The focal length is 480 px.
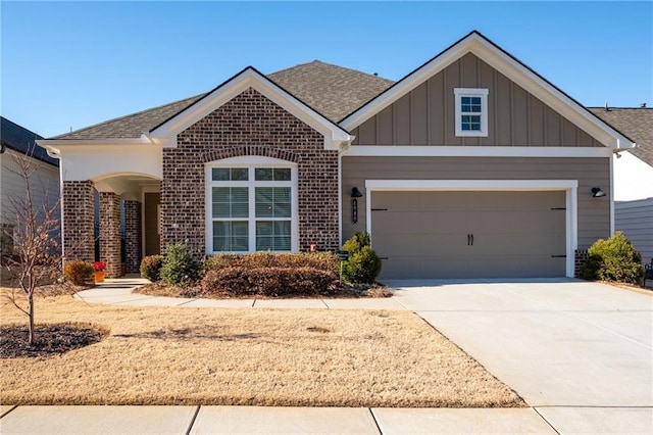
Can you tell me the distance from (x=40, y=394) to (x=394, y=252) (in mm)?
9431

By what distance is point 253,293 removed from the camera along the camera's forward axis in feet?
32.6

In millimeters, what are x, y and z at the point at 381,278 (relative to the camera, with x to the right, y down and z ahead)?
(1439, 1600, 12664)

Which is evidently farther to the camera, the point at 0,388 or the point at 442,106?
the point at 442,106

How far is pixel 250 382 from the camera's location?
469 cm

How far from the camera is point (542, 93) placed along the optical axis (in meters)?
12.9

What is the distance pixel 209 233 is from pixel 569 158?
9714mm

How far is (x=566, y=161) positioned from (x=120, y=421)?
41.4 ft

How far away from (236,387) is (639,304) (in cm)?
836

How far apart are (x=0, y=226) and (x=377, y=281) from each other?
8692mm

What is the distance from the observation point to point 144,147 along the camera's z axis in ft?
39.3

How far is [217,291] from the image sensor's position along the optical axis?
998cm

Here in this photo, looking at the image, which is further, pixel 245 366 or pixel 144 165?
pixel 144 165

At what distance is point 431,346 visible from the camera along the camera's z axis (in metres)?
6.06

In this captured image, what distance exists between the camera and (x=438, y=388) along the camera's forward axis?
4.63m

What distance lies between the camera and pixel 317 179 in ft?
38.3

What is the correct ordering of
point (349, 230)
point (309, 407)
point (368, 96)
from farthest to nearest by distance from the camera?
1. point (368, 96)
2. point (349, 230)
3. point (309, 407)

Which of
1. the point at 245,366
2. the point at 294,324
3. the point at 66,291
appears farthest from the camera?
the point at 66,291

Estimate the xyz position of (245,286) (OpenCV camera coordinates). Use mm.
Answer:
(-1682, 1428, 9961)

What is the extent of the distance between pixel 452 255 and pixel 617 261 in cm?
392

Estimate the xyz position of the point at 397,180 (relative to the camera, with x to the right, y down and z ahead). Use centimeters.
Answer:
(185, -97, 1252)

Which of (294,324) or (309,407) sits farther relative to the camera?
(294,324)

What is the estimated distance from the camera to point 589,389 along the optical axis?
15.9ft
